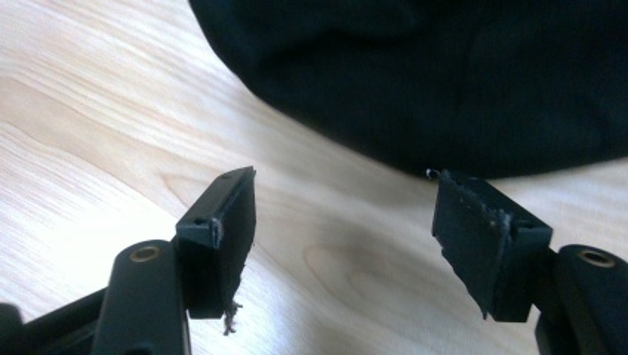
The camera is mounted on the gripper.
The camera's distance to the point at (95, 95) comes out to 169mm.
The camera's distance to the point at (412, 89) comes out to 142mm.
The camera's distance to the point at (71, 36) comes out to 178mm.
The camera's distance to the point at (431, 262) comes out to 143mm.
The camera's distance to the point at (114, 22) comes out to 179mm.
The camera's distance to the point at (286, 284) comes out to 144mm.
